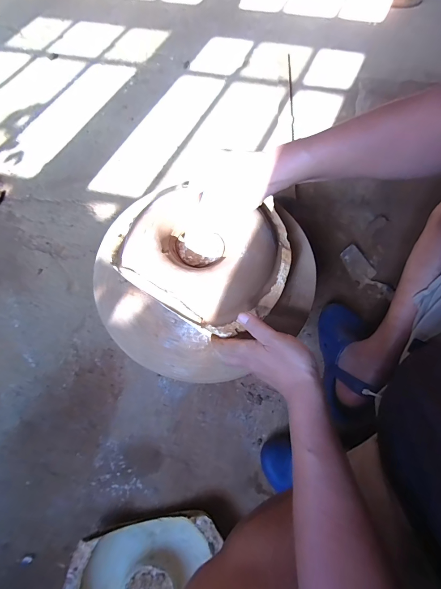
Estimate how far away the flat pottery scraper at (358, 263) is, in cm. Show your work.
Opposite edges: (344, 249), (369, 282)
Actual size ≈ 11.7 cm
Size in the image = √((369 − 344)² + (282 − 249)²) = 41 px
Focal length ≈ 300 px
Depth = focal length × actual size / size in the image = 300 × 11.7 / 41 = 85.6 cm
